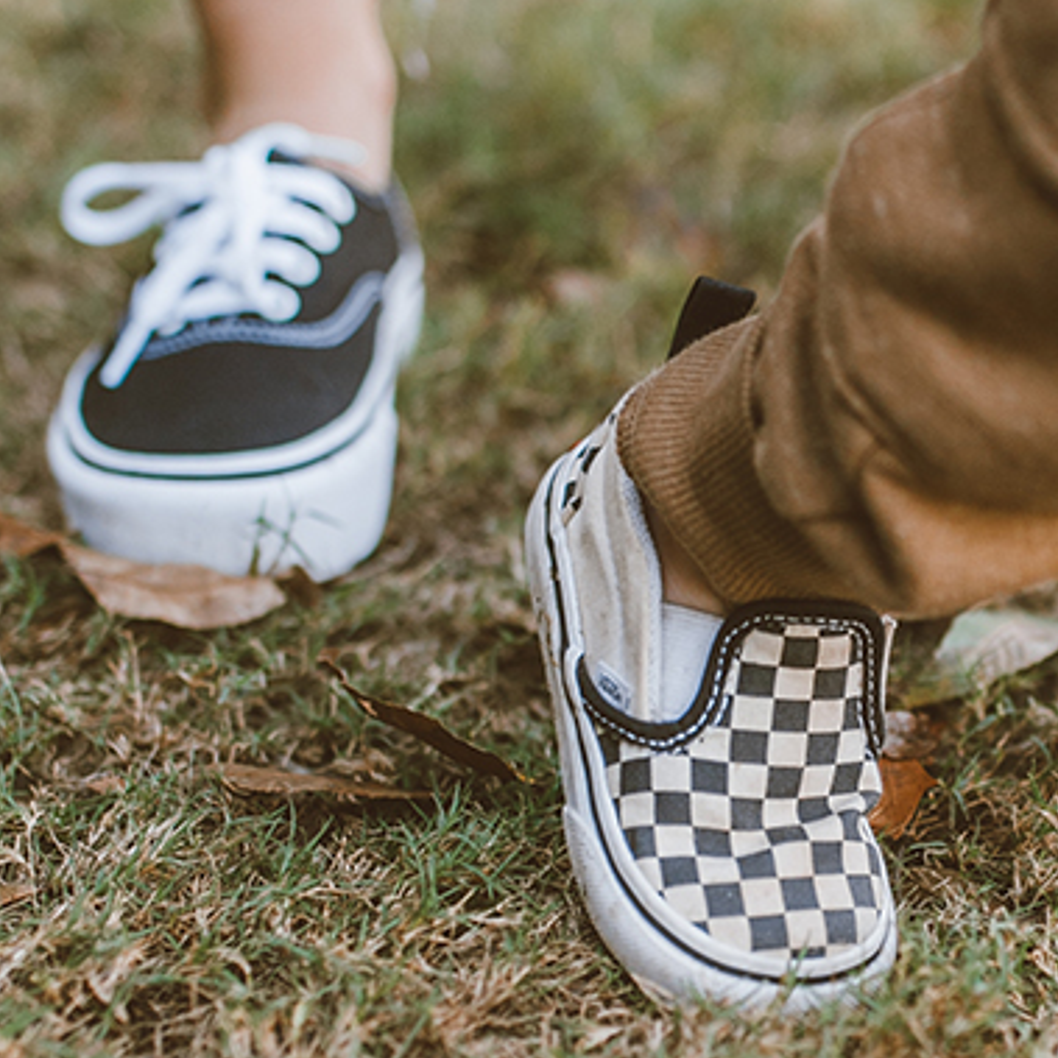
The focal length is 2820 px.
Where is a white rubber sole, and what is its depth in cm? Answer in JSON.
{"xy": [609, 855], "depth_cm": 67.9}
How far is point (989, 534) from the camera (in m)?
0.607
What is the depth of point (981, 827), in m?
0.735
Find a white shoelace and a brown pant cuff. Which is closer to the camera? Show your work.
White shoelace: pixel (216, 230), depth ~ 83.6 cm
Brown pant cuff: pixel (713, 470), depth ~ 65.4 cm
Comparison: 65.4 < 83.6
Answer: brown pant cuff
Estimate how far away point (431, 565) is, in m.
0.834
